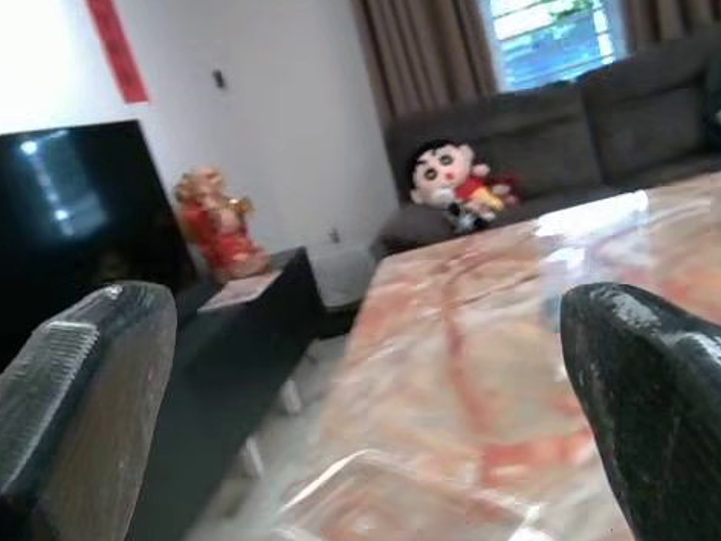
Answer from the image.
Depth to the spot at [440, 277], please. 101.1 centimetres.
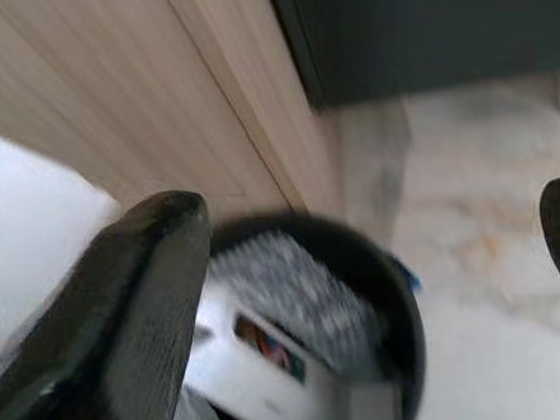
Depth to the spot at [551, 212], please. 9.3 centimetres.
